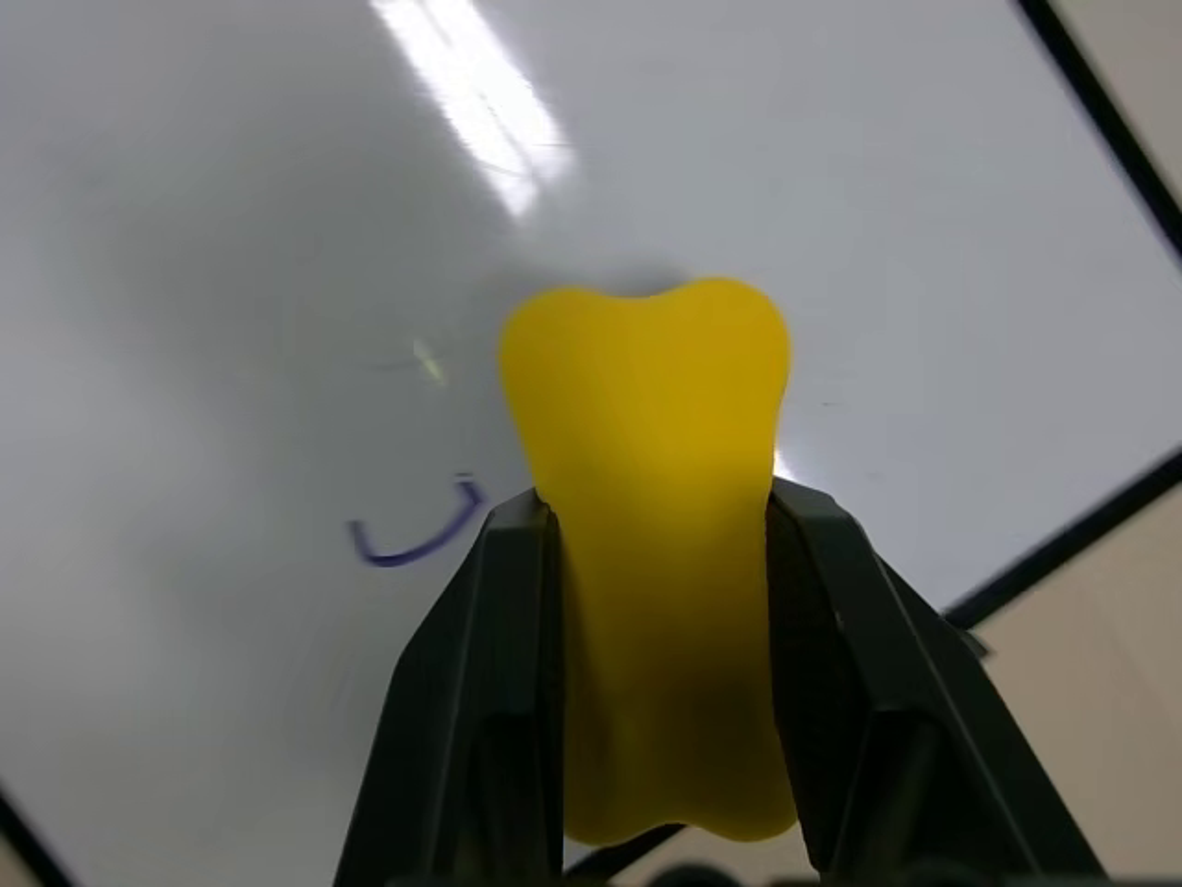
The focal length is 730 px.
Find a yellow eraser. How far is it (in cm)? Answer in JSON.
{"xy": [641, 398], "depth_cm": 8.7}
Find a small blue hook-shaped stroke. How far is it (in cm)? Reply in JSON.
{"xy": [466, 485], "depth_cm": 10.9}
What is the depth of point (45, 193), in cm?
10.2
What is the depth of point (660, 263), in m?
0.11
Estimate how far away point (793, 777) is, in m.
0.08
